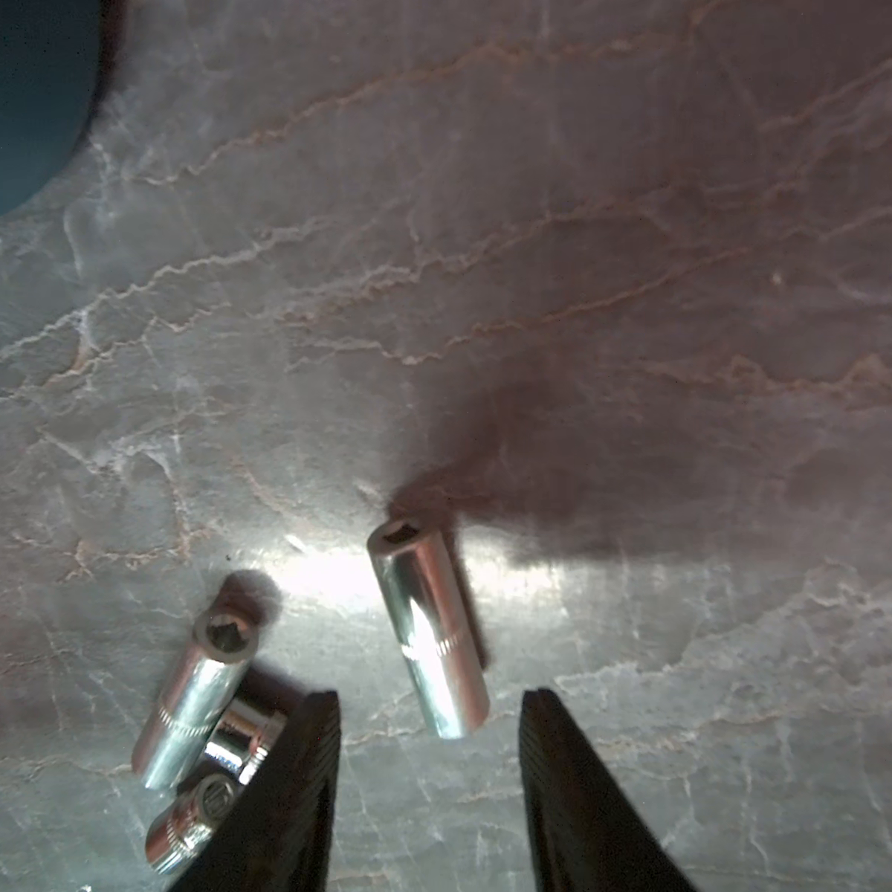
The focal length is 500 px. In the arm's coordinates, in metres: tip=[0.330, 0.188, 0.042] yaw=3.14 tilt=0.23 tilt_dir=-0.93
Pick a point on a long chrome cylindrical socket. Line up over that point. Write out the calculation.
Long chrome cylindrical socket: at (413, 568)
Where the gripper would land: (436, 651)
Error right in the image: about -0.005 m
Error up in the image: about 0.019 m
Image right, in the arm's axes = (cos(yaw), sin(yaw)) = (cos(3.14), sin(3.14)) = (-1.000, 0.002)
Image up, in the arm's axes = (-sin(yaw), cos(yaw)) = (-0.002, -1.000)
Move = error right * image right + error up * image up = -0.005 * (-1.000, 0.002) + 0.019 * (-0.002, -1.000) = (0.005, -0.019) m
Target = tip + move = (0.330, 0.188) + (0.005, -0.019) = (0.335, 0.169) m
Length of the move = sqrt(0.005^2 + (-0.019)^2) = 0.01965 m
Lined up already (within 0.02 m)? 0.01965 < 0.02, so yes
